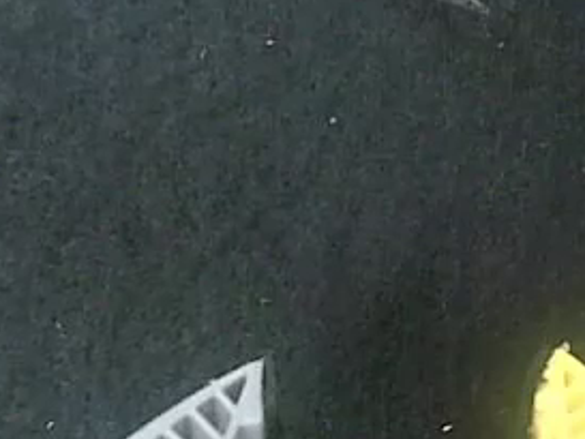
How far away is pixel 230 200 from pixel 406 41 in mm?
43

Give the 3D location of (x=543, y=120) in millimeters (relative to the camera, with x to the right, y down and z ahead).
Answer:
(46, -18, 176)

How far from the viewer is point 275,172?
6.78 inches

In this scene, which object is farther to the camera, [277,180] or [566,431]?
[277,180]

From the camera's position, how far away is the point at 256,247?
0.556ft

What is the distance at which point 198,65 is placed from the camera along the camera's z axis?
0.175 meters

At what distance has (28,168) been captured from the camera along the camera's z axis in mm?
171

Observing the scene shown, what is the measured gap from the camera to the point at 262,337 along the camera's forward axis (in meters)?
0.167

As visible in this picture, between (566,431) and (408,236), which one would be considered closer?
(566,431)

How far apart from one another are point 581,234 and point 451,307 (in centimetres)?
2.8

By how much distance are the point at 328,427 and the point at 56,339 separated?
4.8 centimetres

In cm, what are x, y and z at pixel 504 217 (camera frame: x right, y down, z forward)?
(3.8, 0.0, 17.2)

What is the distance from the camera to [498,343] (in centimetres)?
16.8

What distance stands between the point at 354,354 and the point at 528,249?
0.036 meters

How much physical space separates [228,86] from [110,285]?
40 millimetres

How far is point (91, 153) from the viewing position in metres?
0.171

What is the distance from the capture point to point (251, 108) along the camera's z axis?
0.174m

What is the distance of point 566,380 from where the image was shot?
0.390 feet

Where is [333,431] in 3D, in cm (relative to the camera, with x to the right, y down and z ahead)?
(0.7, 3.6, 16.4)

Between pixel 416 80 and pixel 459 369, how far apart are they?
53 mm
